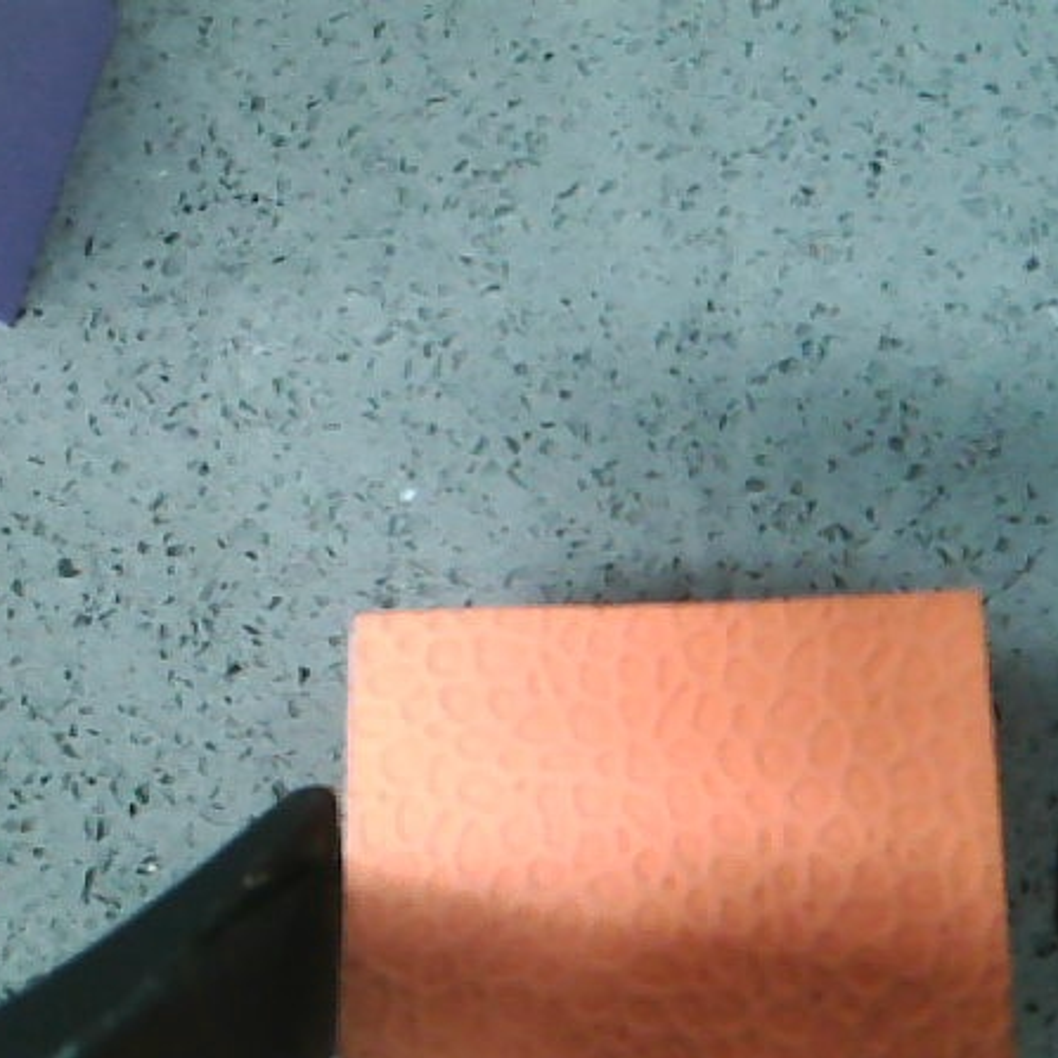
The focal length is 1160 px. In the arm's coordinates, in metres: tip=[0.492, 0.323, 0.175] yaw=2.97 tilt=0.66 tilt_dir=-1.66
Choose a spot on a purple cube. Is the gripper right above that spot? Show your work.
Purple cube: at (17, 65)
Where the gripper would land: (711, 860)
Error right in the image ≈ -0.100 m
Error up in the image ≈ 0.116 m
Image right, in the arm's axes = (cos(yaw), sin(yaw)) = (cos(2.97), sin(2.97)) = (-0.985, 0.171)
Image up, in the arm's axes = (-sin(yaw), cos(yaw)) = (-0.171, -0.985)
Move = error right · image right + error up · image up = -0.100 · (-0.985, 0.171) + 0.116 · (-0.171, -0.985) = (0.079, -0.131) m
New position = tip + move = (0.492, 0.323) + (0.079, -0.131) = (0.571, 0.192) m
Length of the move = √(0.079² + (-0.131)²) = 0.153 m
Lined up (within 0.02 m)? 0.153 ≥ 0.02, so no
